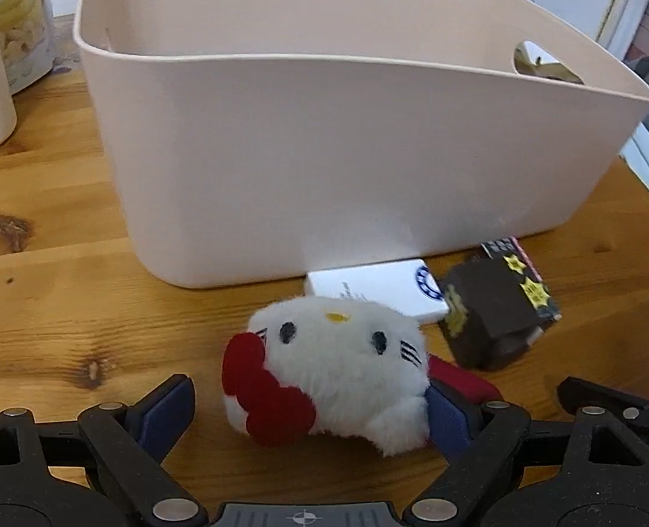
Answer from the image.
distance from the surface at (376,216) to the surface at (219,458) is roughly 11cm
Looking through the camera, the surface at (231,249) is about 17cm away.
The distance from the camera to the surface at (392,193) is 17cm.
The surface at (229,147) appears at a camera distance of 13cm.
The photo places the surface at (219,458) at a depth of 15cm.
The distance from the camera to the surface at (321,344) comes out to 13cm.
